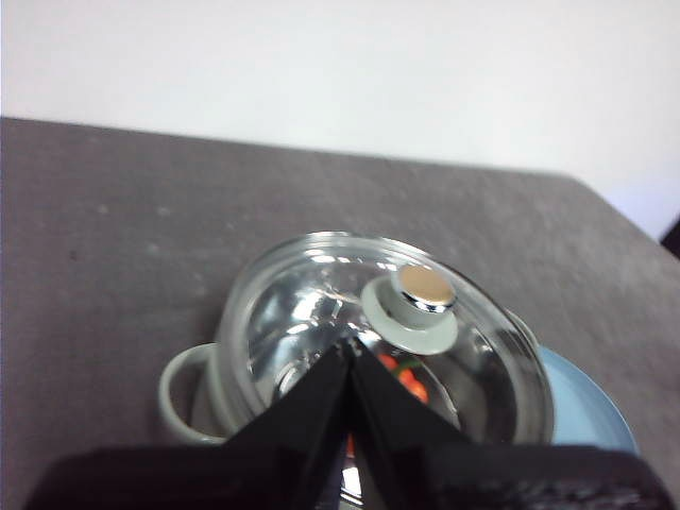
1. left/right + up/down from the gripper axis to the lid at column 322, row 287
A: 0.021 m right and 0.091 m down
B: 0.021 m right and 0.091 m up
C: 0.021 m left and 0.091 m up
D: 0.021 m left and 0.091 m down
D
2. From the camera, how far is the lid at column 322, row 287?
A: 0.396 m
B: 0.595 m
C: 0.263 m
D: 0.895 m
A
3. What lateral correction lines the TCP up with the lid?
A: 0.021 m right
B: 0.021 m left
B
